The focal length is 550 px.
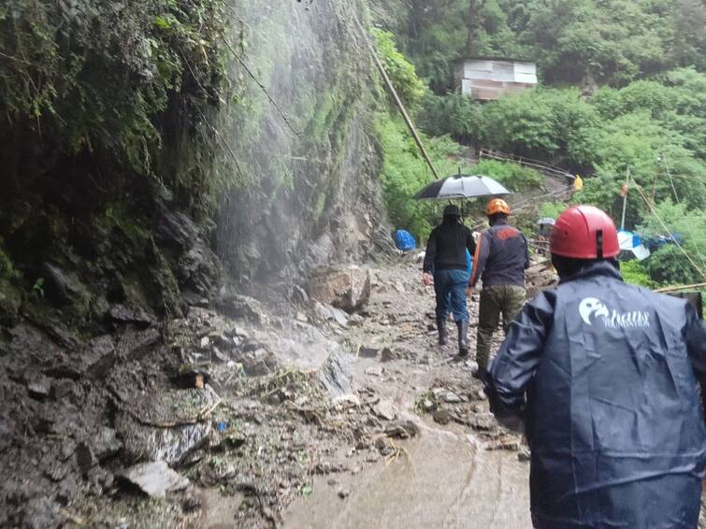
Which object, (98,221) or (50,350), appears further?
(98,221)

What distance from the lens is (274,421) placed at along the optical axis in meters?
4.32

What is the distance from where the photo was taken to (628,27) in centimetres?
4234

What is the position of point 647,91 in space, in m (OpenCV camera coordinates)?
(18.81, -11.08, 35.25)

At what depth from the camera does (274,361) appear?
16.7 ft

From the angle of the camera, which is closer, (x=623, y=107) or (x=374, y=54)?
(x=374, y=54)

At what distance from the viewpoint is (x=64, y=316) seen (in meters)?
4.14

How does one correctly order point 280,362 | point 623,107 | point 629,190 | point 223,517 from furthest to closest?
point 623,107
point 629,190
point 280,362
point 223,517

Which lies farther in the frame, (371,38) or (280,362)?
(371,38)

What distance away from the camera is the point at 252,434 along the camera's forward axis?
409cm

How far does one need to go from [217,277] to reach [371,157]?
8713 mm

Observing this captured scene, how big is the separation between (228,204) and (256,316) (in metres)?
1.51

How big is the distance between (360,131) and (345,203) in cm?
170

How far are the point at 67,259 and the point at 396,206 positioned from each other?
500 inches

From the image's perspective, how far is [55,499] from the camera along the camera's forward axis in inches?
123

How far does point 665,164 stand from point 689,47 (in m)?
19.1

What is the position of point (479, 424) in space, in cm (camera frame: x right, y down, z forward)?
(106, 135, 463)

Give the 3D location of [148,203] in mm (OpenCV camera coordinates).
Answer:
(-1972, -590, 5316)

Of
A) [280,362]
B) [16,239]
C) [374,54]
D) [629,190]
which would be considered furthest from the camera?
[629,190]

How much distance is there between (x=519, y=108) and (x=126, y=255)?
32628mm

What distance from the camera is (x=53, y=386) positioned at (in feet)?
12.1

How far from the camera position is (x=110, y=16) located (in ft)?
11.1

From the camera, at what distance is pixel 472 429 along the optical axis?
463 cm
